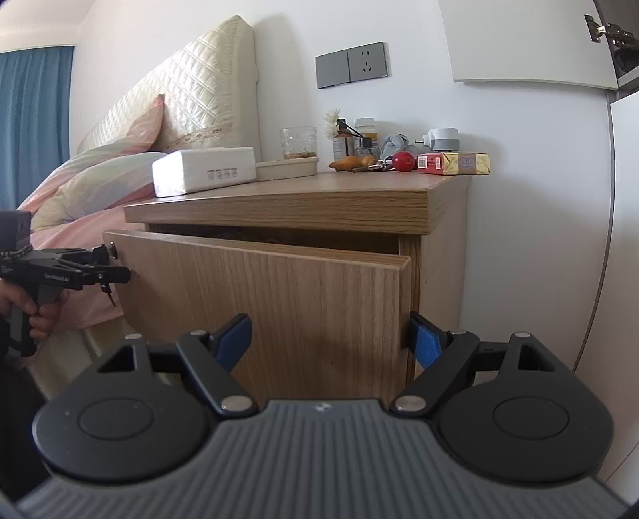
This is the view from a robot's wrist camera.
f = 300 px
Would pixel <555, 324> be more than 30 cm from the camera in this shot? yes
What depth would a depth sensor at the camera report for the white tissue pack at pixel <204, 170>? Tell me briefly. About 35.9 cm from the camera.
What distance is pixel <86, 309> from the camera at? Answer in a sentence. It's 36.4 cm away.
Between the red ball at pixel <403, 160> and pixel <291, 110>, which is at greater depth? Answer in a sentence. Pixel <291, 110> is the more distant one.
Does pixel <162, 364> appear closer to the camera than pixel <125, 78> in this picture? yes
How far off is pixel <479, 131> from whoever took this picture? Answer in a sentence. I'd estimate 48.2 cm.
